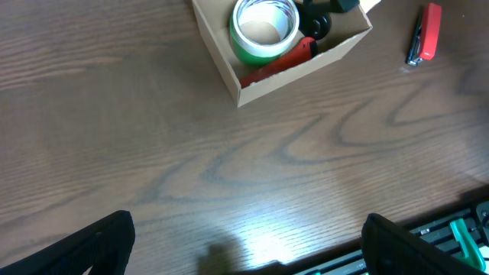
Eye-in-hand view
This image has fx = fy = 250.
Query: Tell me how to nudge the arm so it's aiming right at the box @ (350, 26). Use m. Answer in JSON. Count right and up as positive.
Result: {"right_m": 0.144, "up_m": 0.061}
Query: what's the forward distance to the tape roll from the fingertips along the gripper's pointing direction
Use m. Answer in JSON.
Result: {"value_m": 0.335}
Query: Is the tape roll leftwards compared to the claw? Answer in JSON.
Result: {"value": false}
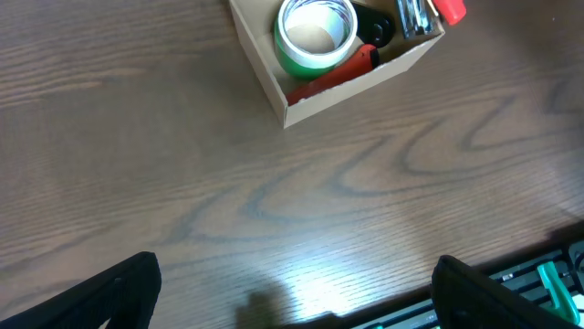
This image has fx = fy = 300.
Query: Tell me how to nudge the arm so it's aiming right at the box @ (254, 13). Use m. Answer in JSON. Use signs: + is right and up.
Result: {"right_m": -0.050, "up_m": 0.080}
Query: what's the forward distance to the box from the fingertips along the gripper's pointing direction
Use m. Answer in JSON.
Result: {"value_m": 0.343}
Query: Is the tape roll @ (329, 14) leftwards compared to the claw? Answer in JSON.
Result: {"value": false}
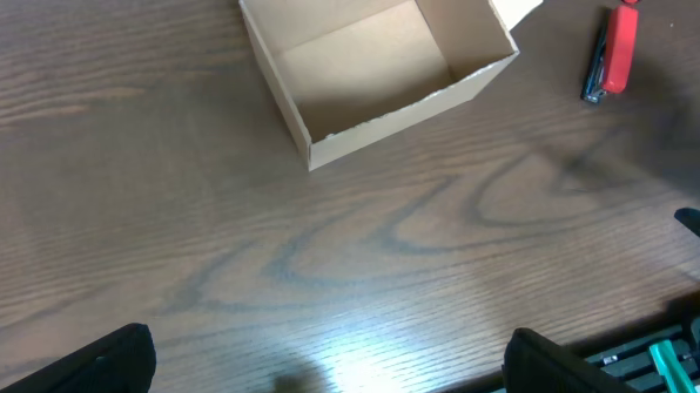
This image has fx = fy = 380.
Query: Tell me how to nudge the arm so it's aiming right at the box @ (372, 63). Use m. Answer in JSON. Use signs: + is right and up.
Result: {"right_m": 0.049, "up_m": 0.035}
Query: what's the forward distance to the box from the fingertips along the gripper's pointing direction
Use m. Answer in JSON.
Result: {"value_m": 0.366}
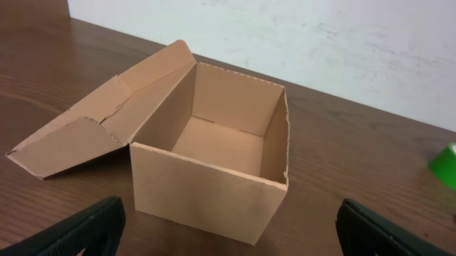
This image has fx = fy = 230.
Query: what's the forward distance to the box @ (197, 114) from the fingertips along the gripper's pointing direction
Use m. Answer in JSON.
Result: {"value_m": 0.291}
